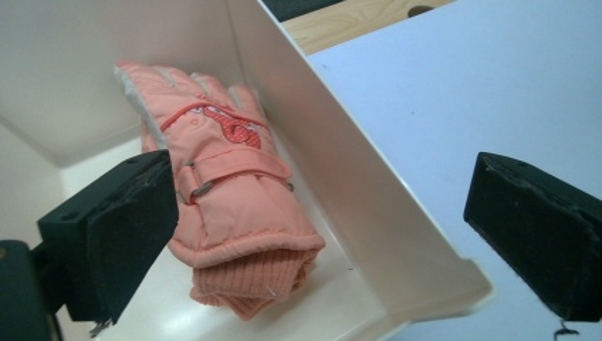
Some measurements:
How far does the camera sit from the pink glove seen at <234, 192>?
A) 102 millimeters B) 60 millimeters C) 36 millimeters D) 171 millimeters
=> D)
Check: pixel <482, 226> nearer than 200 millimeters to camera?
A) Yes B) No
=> A)
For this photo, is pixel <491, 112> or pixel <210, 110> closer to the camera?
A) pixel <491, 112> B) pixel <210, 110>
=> B)
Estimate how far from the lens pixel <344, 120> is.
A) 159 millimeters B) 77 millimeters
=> A)
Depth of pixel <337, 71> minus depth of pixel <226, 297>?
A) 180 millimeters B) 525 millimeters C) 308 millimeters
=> A)
